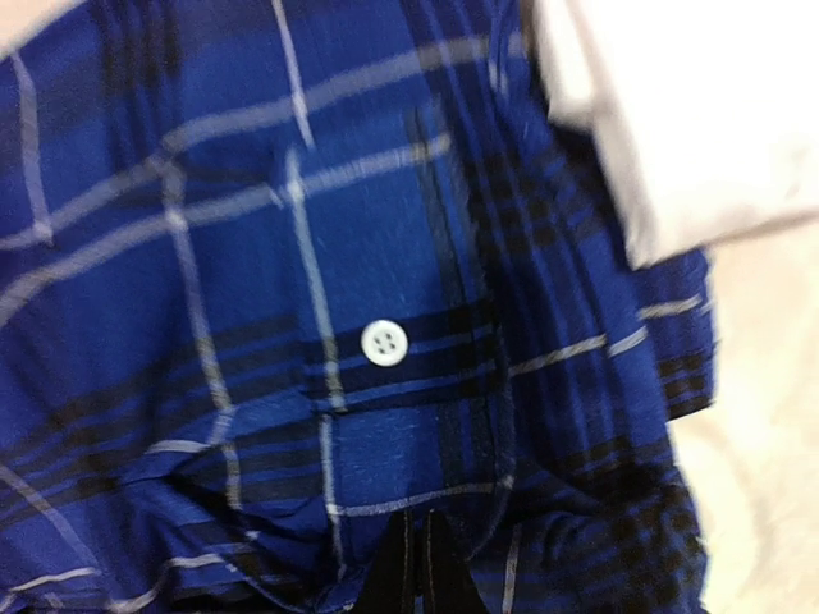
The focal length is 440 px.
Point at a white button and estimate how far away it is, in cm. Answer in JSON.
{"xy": [385, 344], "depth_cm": 13.2}
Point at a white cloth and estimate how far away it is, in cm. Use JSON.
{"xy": [700, 102], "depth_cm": 8.1}
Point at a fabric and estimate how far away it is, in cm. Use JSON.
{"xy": [243, 179], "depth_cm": 13.4}
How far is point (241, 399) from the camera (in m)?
0.129
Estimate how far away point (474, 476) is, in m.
0.129
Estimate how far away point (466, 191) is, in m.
0.134
